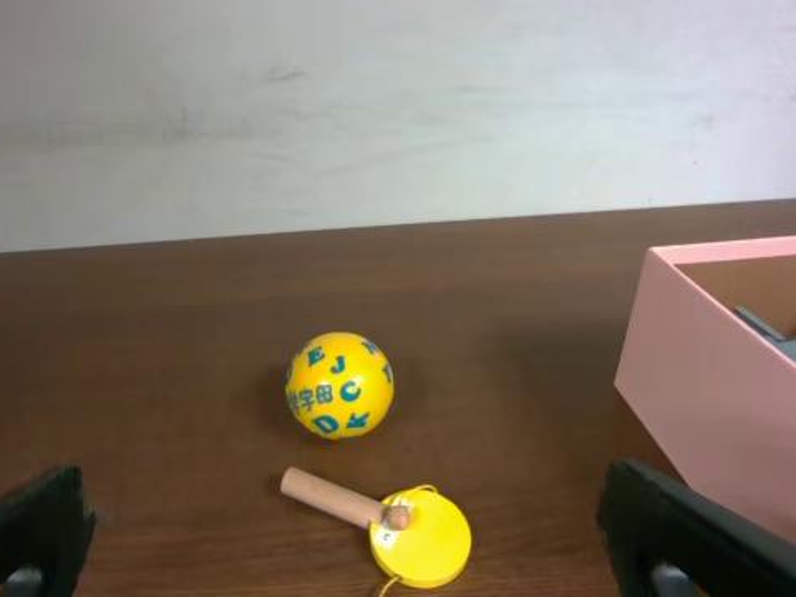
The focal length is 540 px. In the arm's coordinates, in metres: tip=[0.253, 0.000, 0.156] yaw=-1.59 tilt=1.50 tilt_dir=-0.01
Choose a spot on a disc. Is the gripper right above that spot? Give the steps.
Disc: at (423, 553)
Spot straight below the gripper: below the image
Error right in the image ≈ 0.027 m
Error up in the image ≈ 0.097 m
Image right, in the arm's axes = (cos(yaw), sin(yaw)) = (cos(-1.59), sin(-1.59)) = (-0.019, -1.000)
Image up, in the arm's axes = (-sin(yaw), cos(yaw)) = (1.000, -0.019)
Move = error right × image right + error up × image up = 0.027 × (-0.019, -1.000) + 0.097 × (1.000, -0.019) = (0.096, -0.029) m
Goal = tip + move = (0.253, 0.000) + (0.096, -0.029) = (0.349, -0.029) m
Distance to move = √(0.096² + (-0.029)²) = 0.100 m
Lined up (within 0.02 m)? 0.100 ≥ 0.02, so no
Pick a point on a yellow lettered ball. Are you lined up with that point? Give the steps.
Yellow lettered ball: at (339, 378)
Spot straight below the gripper: below the image
Error right in the image ≈ -0.012 m
Error up in the image ≈ 0.174 m
Image right, in the arm's axes = (cos(yaw), sin(yaw)) = (cos(-1.59), sin(-1.59)) = (-0.019, -1.000)
Image up, in the arm's axes = (-sin(yaw), cos(yaw)) = (1.000, -0.019)
Move = error right × image right + error up × image up = -0.012 × (-0.019, -1.000) + 0.174 × (1.000, -0.019) = (0.174, 0.009) m
Goal = tip + move = (0.253, 0.000) + (0.174, 0.009) = (0.427, 0.009) m
Distance to move = √(0.174² + 0.009²) = 0.174 m
Lined up (within 0.02 m)? 0.174 ≥ 0.02, so no
